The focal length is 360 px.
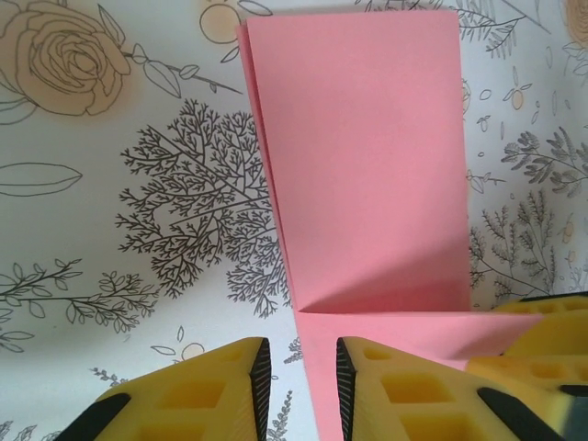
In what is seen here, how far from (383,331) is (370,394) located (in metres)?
0.084

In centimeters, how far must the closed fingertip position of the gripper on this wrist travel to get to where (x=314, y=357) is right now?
5.0

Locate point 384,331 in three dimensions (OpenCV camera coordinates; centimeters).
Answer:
(3.5, 4.4, 14.2)

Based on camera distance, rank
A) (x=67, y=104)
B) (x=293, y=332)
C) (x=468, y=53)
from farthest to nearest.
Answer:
(x=468, y=53), (x=293, y=332), (x=67, y=104)

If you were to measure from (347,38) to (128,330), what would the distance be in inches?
4.69

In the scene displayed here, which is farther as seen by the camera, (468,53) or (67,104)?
(468,53)

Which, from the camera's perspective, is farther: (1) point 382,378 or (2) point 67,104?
(2) point 67,104

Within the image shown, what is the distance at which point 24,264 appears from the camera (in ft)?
0.297

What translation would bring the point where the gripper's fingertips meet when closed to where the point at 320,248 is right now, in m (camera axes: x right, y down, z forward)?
(0.007, -0.024, 0.039)

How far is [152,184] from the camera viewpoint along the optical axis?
0.103 meters

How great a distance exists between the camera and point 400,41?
0.135 m

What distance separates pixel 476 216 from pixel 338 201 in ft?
0.279

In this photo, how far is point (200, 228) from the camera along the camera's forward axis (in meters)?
0.111

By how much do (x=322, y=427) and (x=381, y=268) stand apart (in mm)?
70

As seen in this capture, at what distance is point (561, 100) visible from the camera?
19.8 centimetres

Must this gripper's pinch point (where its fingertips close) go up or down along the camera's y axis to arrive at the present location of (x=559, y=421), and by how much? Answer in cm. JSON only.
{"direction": "down", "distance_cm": 3.0}

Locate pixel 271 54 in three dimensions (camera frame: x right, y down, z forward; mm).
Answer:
(-8, -53, 113)

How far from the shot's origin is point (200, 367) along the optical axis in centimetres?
7.2

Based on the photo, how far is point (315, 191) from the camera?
5.05 inches

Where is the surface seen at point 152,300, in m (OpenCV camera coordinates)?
(-0.044, 0.024, 0.107)

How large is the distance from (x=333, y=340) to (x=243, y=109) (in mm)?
91

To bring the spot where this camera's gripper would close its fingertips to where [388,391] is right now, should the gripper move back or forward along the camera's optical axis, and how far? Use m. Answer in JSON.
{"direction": "back", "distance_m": 0.028}

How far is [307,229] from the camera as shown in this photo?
0.424ft

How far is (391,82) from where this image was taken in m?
0.135

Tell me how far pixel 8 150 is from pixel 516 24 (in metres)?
0.209

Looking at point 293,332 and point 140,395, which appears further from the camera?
point 293,332

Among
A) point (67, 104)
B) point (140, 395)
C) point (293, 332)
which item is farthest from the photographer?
point (293, 332)
